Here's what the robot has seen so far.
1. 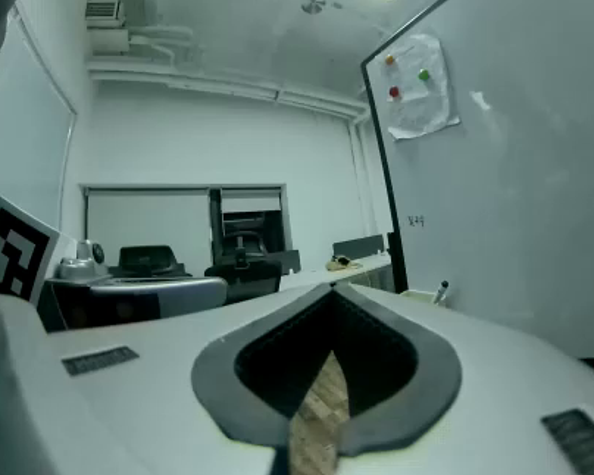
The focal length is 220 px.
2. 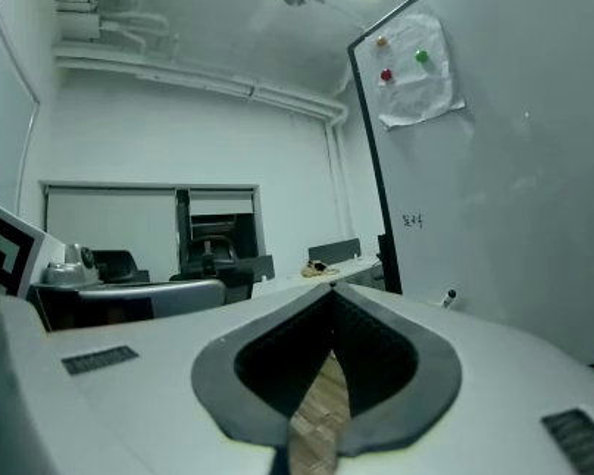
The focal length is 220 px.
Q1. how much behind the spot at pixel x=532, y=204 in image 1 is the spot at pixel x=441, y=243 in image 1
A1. 0.19 m.

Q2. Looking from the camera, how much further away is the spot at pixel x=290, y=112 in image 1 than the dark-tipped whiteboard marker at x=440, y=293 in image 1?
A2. 2.08 m.

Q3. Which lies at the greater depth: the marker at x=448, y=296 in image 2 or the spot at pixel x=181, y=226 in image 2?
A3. The spot at pixel x=181, y=226 in image 2.

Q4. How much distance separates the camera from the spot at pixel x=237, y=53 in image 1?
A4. 2.05 m.

